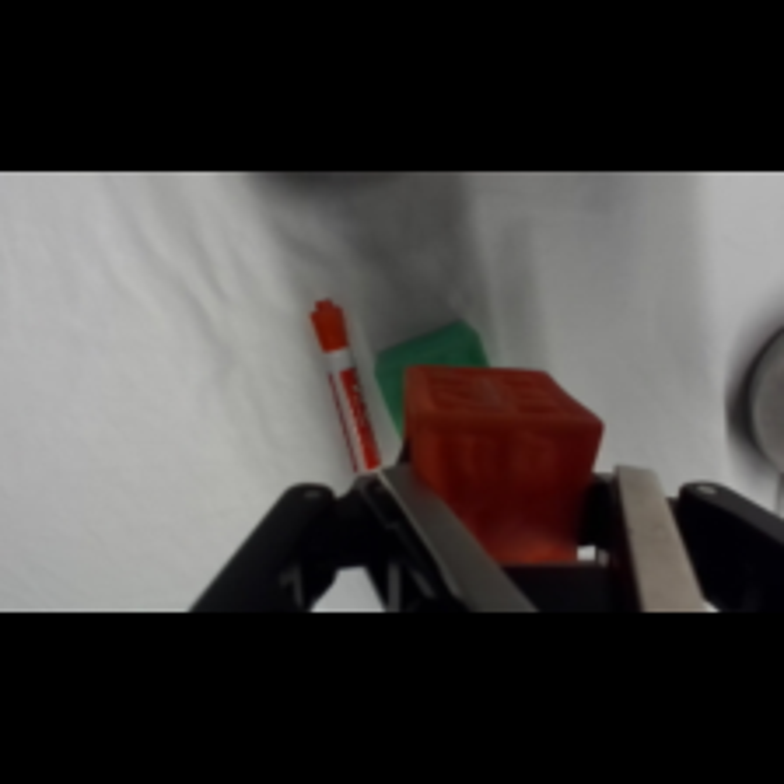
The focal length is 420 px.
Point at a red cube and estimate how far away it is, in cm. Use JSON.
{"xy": [512, 456], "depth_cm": 11.3}
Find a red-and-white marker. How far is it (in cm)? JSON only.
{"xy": [327, 320], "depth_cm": 24.0}
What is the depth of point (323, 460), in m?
0.274
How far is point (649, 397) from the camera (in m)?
0.261
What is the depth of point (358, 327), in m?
0.251
